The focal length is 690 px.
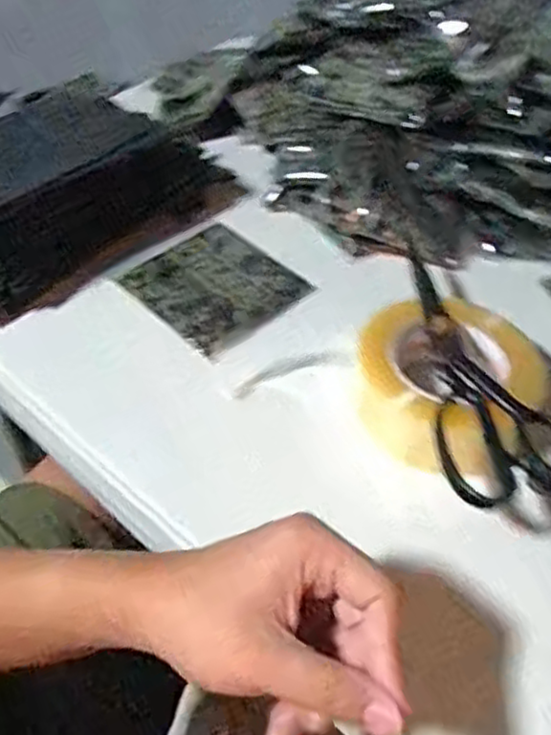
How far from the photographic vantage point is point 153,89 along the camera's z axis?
774 mm

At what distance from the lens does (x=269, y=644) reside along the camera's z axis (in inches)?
12.54

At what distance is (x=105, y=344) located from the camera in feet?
1.741

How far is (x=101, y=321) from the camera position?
53.9 centimetres

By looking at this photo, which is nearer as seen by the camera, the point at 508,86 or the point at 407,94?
the point at 508,86

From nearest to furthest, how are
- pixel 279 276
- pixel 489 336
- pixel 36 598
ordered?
pixel 36 598 → pixel 489 336 → pixel 279 276

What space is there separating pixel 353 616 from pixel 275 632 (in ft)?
0.157

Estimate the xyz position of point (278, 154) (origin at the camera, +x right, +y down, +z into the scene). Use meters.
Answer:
(0.004, -0.211, 0.661)

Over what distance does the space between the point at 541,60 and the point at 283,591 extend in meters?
0.457

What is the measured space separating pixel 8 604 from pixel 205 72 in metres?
0.621

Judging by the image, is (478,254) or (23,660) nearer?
(23,660)

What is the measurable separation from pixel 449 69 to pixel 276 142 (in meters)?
0.172

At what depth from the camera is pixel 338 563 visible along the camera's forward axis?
33.0 cm

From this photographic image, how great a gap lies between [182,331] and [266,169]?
0.278m

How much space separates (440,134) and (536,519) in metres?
0.334

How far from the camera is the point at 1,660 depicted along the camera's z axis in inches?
14.34

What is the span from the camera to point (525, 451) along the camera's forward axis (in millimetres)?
425

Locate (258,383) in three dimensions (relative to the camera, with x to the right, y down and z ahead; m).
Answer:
(-0.013, 0.011, 0.526)

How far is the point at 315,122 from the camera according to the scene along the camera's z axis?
2.072 feet

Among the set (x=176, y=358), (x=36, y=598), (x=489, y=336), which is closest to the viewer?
(x=36, y=598)

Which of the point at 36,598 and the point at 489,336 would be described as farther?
the point at 489,336

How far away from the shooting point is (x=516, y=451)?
42.6 cm

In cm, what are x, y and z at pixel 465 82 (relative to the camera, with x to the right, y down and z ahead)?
(16.1, -24.0, 55.9)
